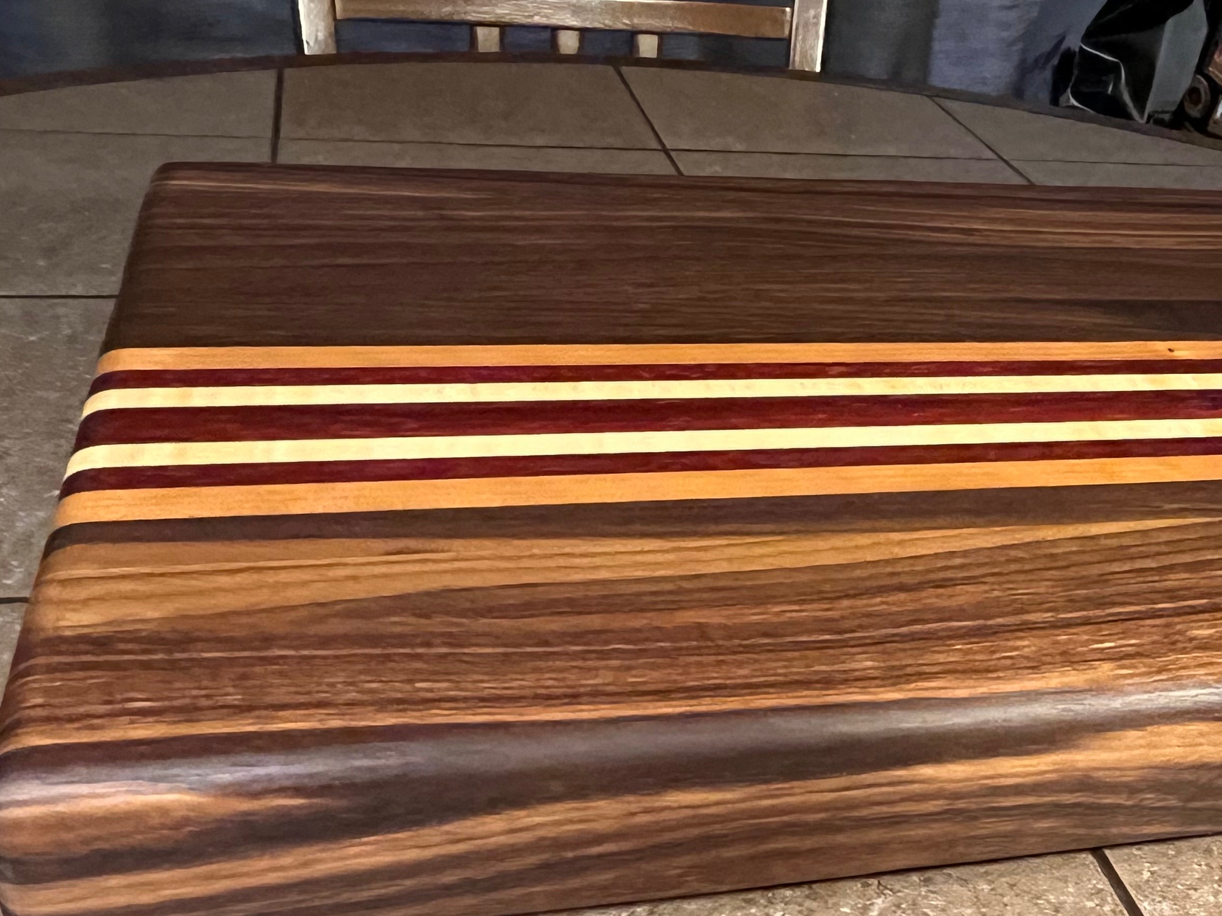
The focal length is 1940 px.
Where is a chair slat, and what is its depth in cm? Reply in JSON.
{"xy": [561, 10], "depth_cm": 151.4}
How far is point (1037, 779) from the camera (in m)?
0.692
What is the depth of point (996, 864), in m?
0.736
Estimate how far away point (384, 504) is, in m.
0.717
